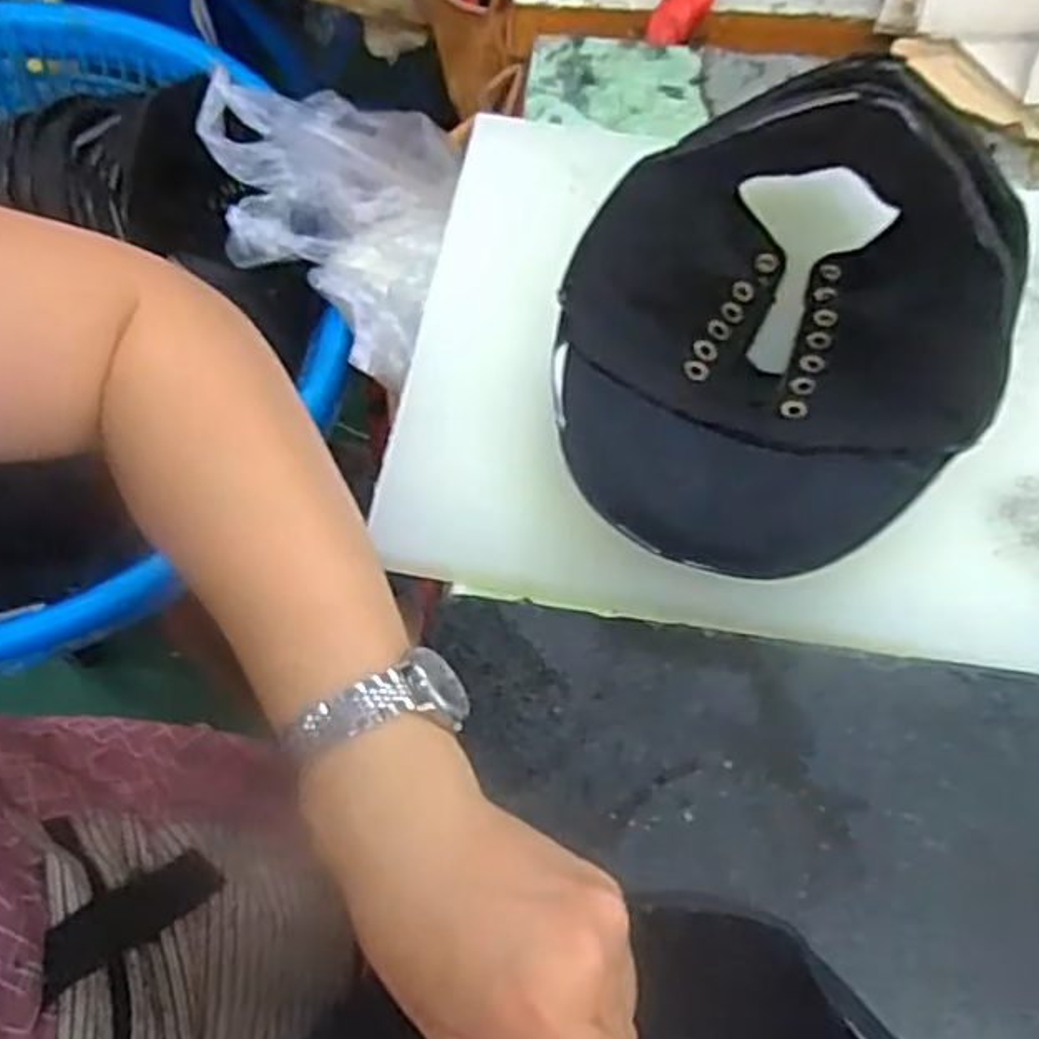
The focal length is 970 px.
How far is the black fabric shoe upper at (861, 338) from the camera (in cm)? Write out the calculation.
Endpoints: (790, 78), (790, 578)
Real size ≈ 19.6 cm
Size in the image = 578 - 78 = 500 px
Distance from the camera = focal length · real size / size in the image = 970 · 19.6 / 500 = 38.0 cm
